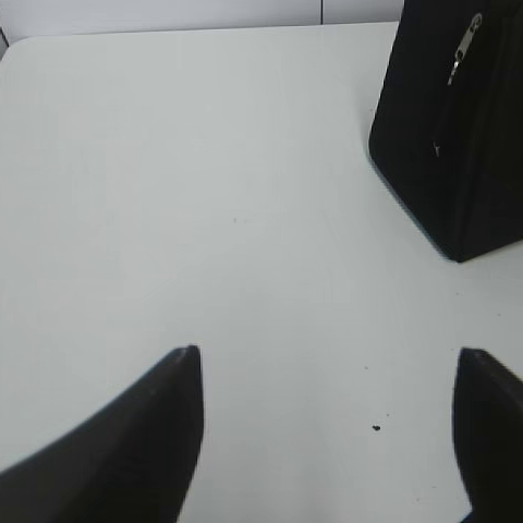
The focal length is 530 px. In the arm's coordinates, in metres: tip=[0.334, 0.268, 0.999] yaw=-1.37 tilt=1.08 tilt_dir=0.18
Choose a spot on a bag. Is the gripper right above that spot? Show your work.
Bag: at (490, 141)
Spot straight below the gripper: below the picture
Offset right in the picture ≈ 0.109 m
Offset up in the picture ≈ 0.224 m
Picture right, in the arm's axes = (cos(yaw), sin(yaw)) = (cos(-1.37), sin(-1.37)) = (0.199, -0.980)
Picture up, in the arm's axes = (-sin(yaw), cos(yaw)) = (0.980, 0.199)
Move = offset right × picture right + offset up × picture up = 0.109 × (0.199, -0.980) + 0.224 × (0.980, 0.199) = (0.241, -0.062) m
New position = tip + move = (0.334, 0.268) + (0.241, -0.062) = (0.575, 0.206) m
Distance to move = √(0.241² + (-0.062)²) = 0.249 m
Lined up (within 0.02 m)? 0.249 ≥ 0.02, so no
